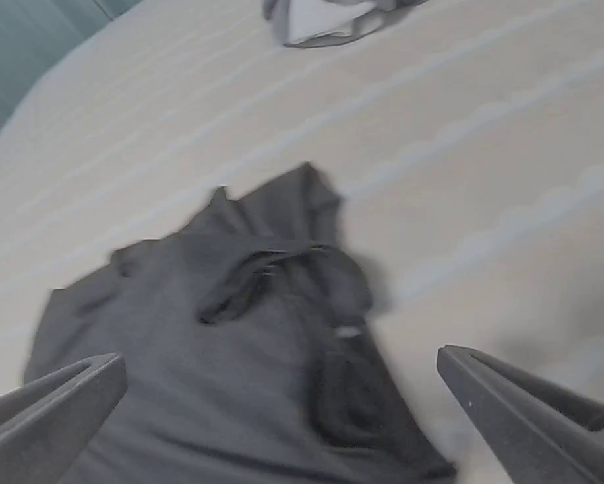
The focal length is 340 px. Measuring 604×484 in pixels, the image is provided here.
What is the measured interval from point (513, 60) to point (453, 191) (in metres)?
0.13

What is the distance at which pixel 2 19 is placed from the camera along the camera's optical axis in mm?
1070

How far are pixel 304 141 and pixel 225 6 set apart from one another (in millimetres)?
442

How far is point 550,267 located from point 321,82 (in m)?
0.24

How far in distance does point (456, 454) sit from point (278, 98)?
0.983ft

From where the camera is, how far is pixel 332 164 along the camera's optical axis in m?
0.24

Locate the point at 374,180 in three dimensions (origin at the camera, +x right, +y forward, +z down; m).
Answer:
(0.048, 0.222, -0.039)

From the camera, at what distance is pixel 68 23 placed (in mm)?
1190

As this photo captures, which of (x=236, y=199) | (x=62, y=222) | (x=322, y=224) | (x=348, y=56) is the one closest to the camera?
(x=322, y=224)

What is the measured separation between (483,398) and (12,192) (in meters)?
0.78

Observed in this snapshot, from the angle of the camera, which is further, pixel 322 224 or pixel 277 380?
pixel 322 224

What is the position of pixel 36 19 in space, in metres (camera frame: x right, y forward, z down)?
(-1.264, 1.127, -1.017)

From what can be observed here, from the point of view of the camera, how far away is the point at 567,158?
6.73 inches

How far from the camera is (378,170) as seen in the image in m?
0.23

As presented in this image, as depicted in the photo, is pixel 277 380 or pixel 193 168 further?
pixel 193 168

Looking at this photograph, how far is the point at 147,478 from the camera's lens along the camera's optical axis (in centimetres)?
17.4

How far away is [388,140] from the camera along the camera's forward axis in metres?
0.23

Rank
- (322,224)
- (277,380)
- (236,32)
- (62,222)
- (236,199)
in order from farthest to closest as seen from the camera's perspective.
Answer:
(236,32), (62,222), (236,199), (322,224), (277,380)

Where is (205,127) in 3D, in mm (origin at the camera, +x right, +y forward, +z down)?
(-100, 335, -118)

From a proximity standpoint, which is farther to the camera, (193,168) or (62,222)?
(62,222)

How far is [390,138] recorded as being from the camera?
9.12 inches

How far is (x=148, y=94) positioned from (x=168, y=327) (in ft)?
1.28

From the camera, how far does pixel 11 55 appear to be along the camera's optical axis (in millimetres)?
1240
